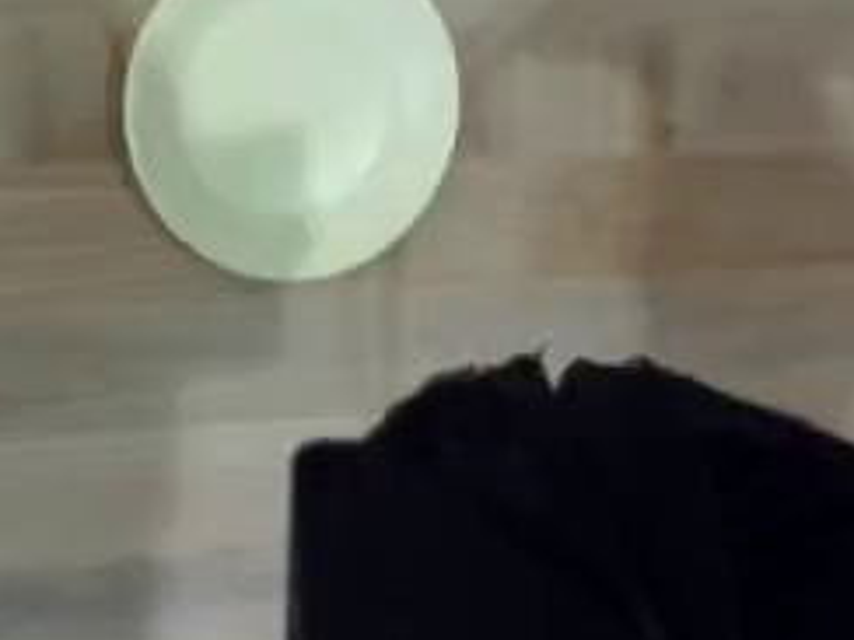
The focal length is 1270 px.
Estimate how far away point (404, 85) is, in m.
0.428
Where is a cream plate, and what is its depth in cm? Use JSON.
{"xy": [292, 75], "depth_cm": 41.7}
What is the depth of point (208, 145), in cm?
41.2
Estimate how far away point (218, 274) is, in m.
0.426
